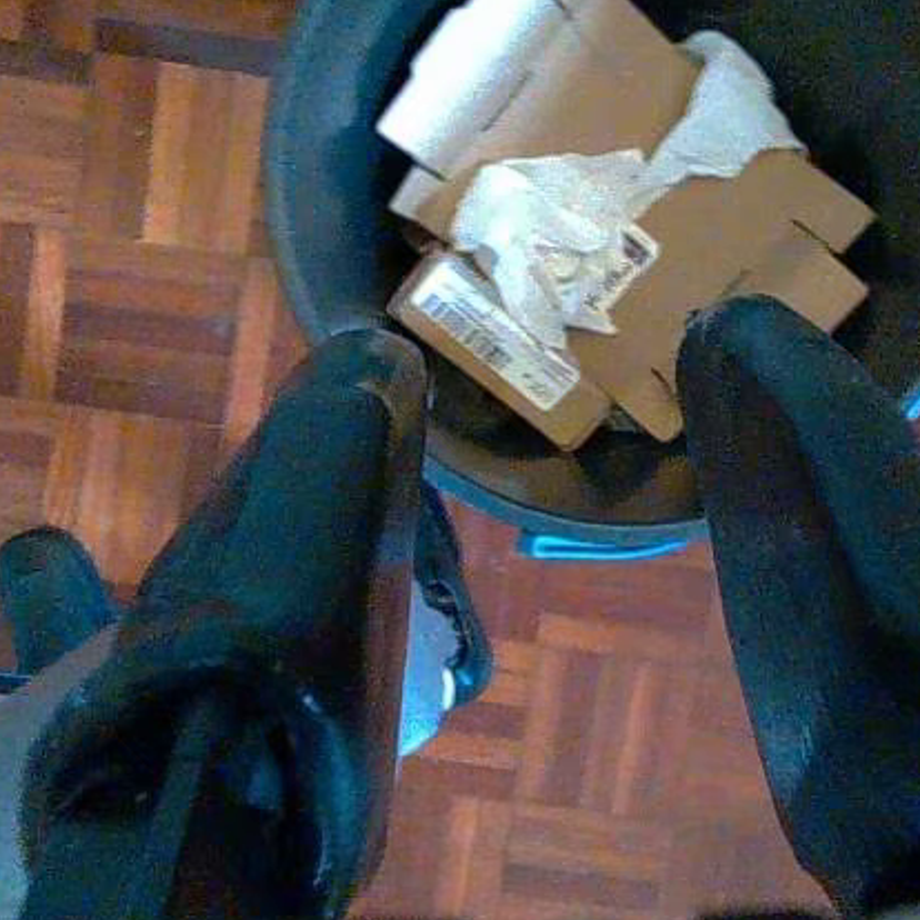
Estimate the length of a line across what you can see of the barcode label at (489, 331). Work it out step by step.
Real size ~ 10.3 cm
Opposite edges: (425, 278), (565, 395)
Size in pixels = sqrt((565 - 425)**2 + (395 - 278)**2) = 182 px
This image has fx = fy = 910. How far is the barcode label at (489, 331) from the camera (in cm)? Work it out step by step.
Distance = focal length * real size / size in pixels = 910 * 10.3 / 182 = 51.5 cm
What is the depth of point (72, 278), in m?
0.66
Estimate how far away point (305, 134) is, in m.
0.39
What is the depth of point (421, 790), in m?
0.71
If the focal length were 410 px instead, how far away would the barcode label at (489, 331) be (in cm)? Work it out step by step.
Distance = focal length * real size / size in pixels = 410 * 10.3 / 182 = 23.2 cm
